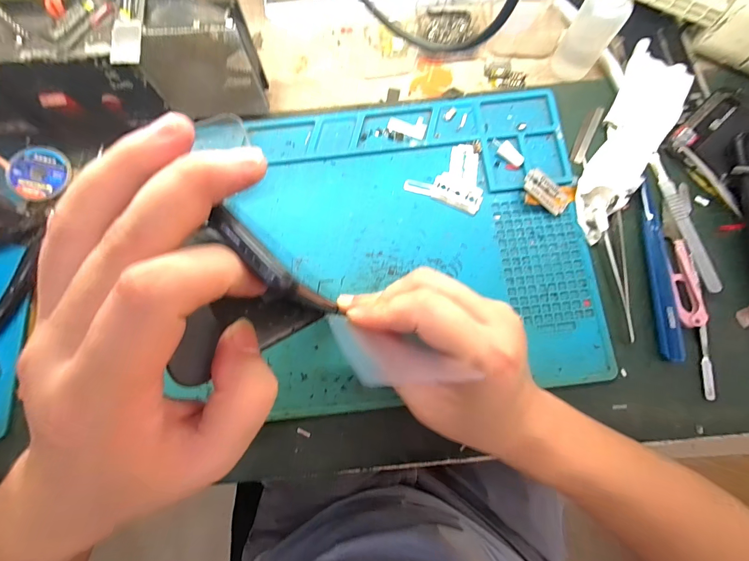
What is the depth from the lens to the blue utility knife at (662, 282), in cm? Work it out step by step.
Opposite edges: (648, 183), (673, 362)
Real size across the line of sight ≈ 14.1 cm
Size in pixels = sqrt((673 - 648)^2 + (362 - 183)^2) = 181 px
Focal length ≈ 350 px
Depth = focal length * real size / size in pixels = 350 * 14.1 / 181 = 27.3 cm
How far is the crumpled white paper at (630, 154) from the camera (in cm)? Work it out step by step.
Opposite edges: (664, 64), (589, 244)
Real size across the line of sight ≈ 16.3 cm
Size in pixels = sqrt((664 - 589)^2 + (244 - 64)^2) = 195 px
Depth = focal length * real size / size in pixels = 350 * 16.3 / 195 = 29.3 cm
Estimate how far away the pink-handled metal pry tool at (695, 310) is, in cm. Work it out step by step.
Opposite edges: (674, 238), (714, 401)
Real size across the line of sight ≈ 12.7 cm
Size in pixels = sqrt((714 - 674)^2 + (401 - 238)^2) = 168 px
Depth = focal length * real size / size in pixels = 350 * 12.7 / 168 = 26.5 cm
